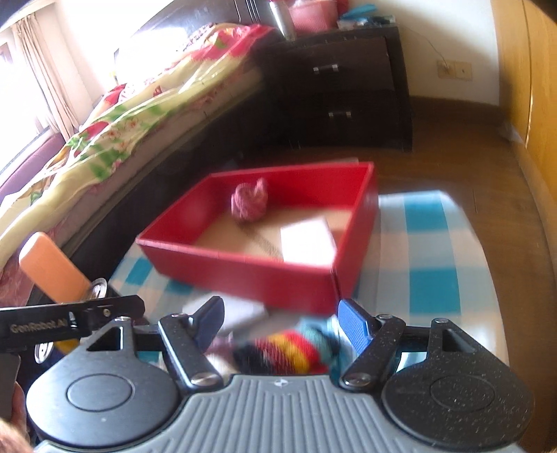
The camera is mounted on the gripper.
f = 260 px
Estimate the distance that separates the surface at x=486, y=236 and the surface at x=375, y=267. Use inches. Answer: About 18.8 in
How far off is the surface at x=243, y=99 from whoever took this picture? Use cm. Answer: About 80.6 cm
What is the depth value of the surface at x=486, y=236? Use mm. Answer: About 505 mm
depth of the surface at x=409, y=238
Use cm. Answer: About 27.8 cm
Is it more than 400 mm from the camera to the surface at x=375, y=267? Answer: No
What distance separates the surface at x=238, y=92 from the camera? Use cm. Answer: About 78.0 cm
